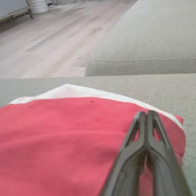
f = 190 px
distance from the point at [168, 5] to the point at [75, 37] (meters): 1.28
distance from the point at [38, 66] to the point at [118, 9] (meters): 1.58
distance from the point at [188, 155] to the point at [2, 53] (meters): 1.94
range delta the point at [118, 9] minus the point at [188, 155] (meters): 2.39
depth to the point at [38, 66] (meters): 1.47
